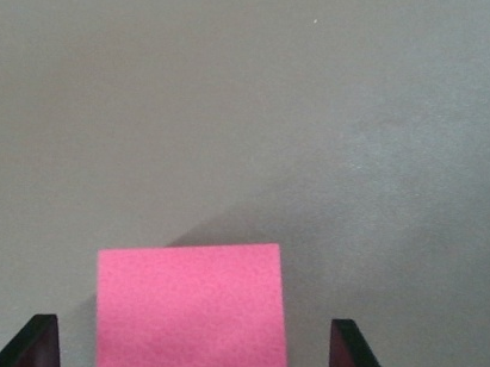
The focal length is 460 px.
What's the distance between the gripper's fingertips and the pale pink block? A rough figure will do.
3 centimetres
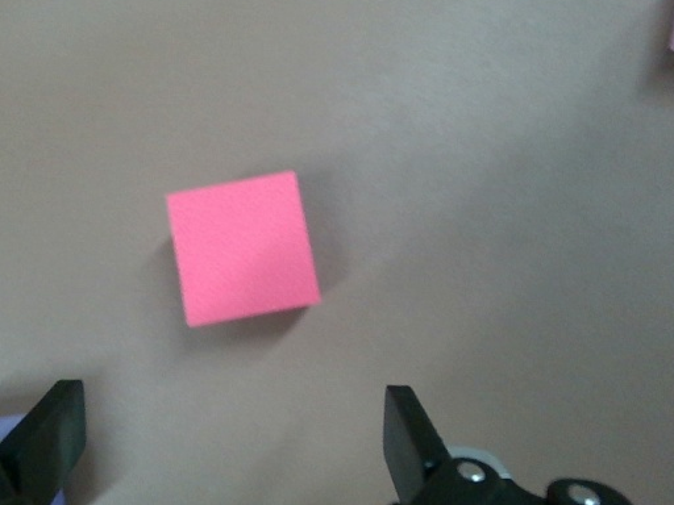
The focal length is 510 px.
What's the distance between the gripper's fingertips and the pale pink block located at (244, 257)?
A: 7 centimetres
B: 1 centimetre
C: 2 centimetres
D: 4 centimetres
A
